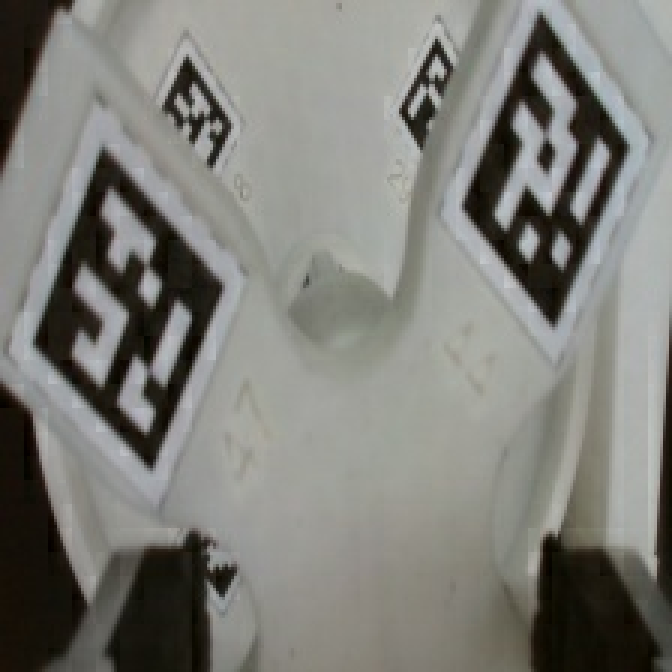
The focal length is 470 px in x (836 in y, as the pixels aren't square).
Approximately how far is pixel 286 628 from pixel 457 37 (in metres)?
0.139

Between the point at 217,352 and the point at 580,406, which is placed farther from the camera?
the point at 580,406

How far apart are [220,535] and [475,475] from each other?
4.1cm

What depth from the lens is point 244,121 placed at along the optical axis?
171mm

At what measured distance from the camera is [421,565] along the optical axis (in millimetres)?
81

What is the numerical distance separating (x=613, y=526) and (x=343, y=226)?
12.1cm

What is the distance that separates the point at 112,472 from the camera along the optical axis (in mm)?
65

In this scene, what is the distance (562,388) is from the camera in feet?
0.630

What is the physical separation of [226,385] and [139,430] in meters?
0.012

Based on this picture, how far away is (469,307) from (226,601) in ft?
0.485

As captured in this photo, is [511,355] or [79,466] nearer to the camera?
[511,355]

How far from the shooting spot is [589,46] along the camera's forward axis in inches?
2.86

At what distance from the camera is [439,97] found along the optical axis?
6.94 inches

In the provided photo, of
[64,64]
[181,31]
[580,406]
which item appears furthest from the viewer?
[580,406]

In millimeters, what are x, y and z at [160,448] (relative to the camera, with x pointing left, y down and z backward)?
(24, 9, -63)

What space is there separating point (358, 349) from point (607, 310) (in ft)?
0.445

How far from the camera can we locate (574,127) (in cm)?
7.4

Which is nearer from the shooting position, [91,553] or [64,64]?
[64,64]

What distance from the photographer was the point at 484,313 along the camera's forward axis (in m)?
0.075

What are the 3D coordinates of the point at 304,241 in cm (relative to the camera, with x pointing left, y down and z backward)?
(1.4, -1.9, -17.8)

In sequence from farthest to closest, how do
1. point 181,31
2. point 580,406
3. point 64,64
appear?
point 580,406, point 181,31, point 64,64

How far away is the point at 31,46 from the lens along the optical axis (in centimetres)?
16.5

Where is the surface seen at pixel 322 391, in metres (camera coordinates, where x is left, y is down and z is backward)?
(0.003, 0.005, -0.075)
